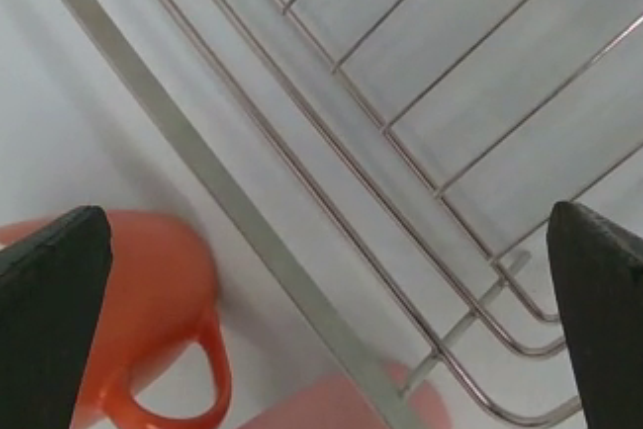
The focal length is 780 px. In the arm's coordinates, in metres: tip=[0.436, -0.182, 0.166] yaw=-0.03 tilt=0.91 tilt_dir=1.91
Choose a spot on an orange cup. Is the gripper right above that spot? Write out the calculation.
Orange cup: pixel (159, 309)
Spot straight below the gripper: (502, 160)
Gap right in the image ≈ -0.119 m
Gap up in the image ≈ -0.057 m
Image right, in the arm's axes = (cos(yaw), sin(yaw)) = (cos(-0.03), sin(-0.03)) = (1.000, -0.030)
Image up, in the arm's axes = (-sin(yaw), cos(yaw)) = (0.030, 1.000)
Move = gap right × image right + gap up × image up = -0.119 × (1.000, -0.030) + (-0.057) × (0.030, 1.000) = (-0.121, -0.053) m
New position = tip + move = (0.436, -0.182) + (-0.121, -0.053) = (0.315, -0.235) m
Distance to move = √((-0.121)² + (-0.053)²) = 0.132 m
Lined up (within 0.02 m)? 0.132 ≥ 0.02, so no
